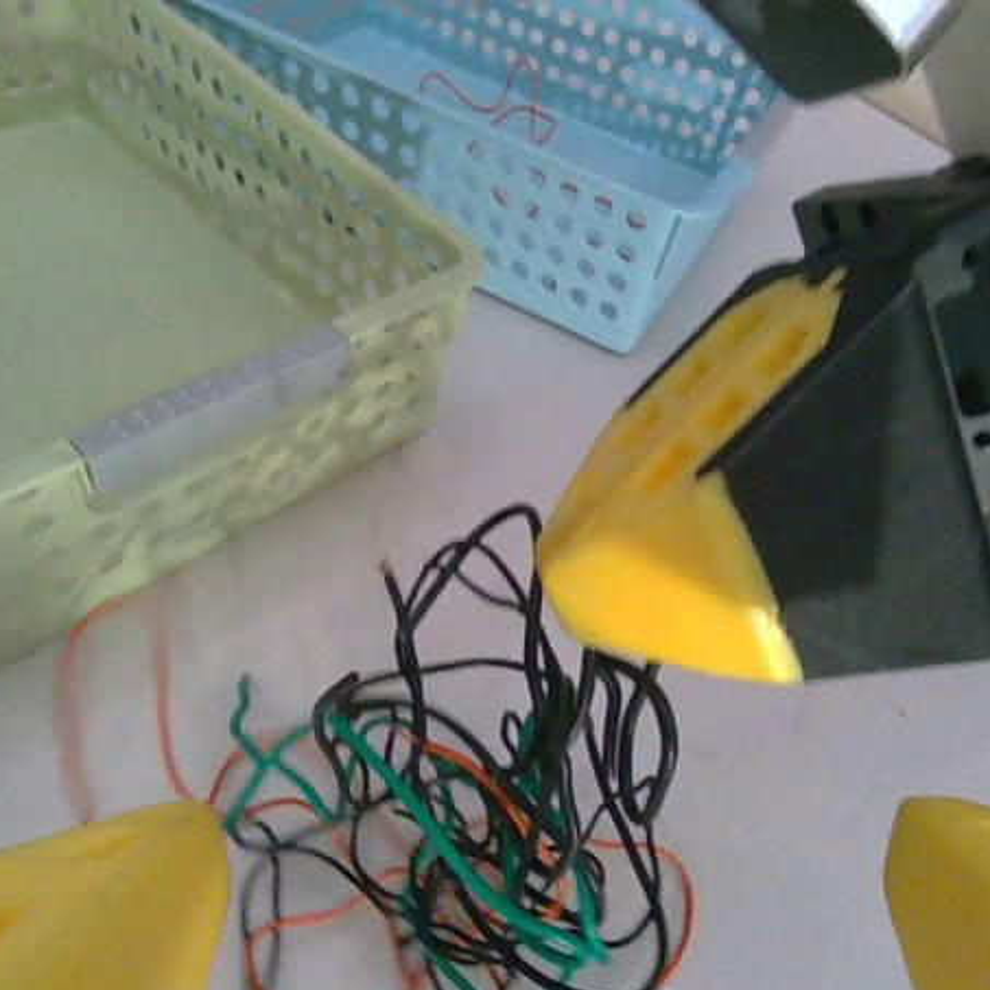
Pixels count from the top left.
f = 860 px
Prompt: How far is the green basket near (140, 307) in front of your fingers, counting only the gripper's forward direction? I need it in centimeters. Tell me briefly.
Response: Something like 28.5 cm.

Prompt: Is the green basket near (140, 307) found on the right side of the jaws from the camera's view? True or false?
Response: False

